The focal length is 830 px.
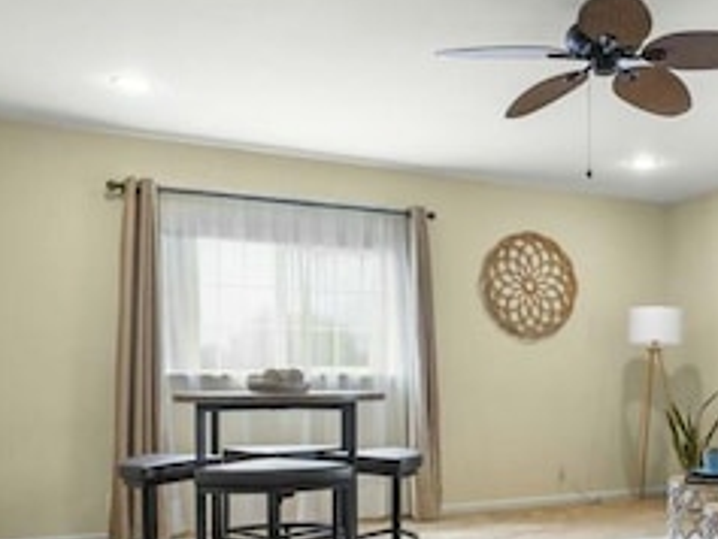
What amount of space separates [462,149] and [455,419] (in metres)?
1.93

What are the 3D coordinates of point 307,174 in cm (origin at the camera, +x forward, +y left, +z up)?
(586, 28, 60)

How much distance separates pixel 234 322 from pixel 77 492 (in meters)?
1.34

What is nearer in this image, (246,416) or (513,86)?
(513,86)

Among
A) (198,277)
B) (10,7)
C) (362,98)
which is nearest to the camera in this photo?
(10,7)

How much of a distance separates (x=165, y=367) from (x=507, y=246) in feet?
8.44

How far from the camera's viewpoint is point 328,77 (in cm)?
436

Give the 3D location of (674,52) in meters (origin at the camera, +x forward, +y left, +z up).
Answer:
(2.81, -1.10, 0.75)

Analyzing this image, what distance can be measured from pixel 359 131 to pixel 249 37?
1.37 m

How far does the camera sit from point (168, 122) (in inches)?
208

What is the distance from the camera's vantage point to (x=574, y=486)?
6.20 meters

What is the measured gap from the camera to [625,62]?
2.99 metres

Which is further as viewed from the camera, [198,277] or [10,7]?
[198,277]

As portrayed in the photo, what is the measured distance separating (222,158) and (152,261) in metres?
0.83

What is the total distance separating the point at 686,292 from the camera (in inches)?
254

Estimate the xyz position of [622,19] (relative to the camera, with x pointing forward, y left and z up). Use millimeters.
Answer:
(2787, -900, 835)

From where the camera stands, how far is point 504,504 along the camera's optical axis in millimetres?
5996

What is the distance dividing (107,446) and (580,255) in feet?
11.9

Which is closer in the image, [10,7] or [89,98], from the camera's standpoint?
[10,7]

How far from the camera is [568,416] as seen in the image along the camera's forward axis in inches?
246

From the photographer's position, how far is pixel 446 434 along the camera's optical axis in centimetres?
597

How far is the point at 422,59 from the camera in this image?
403 cm

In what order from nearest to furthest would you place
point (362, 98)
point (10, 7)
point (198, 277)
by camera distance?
point (10, 7) → point (362, 98) → point (198, 277)
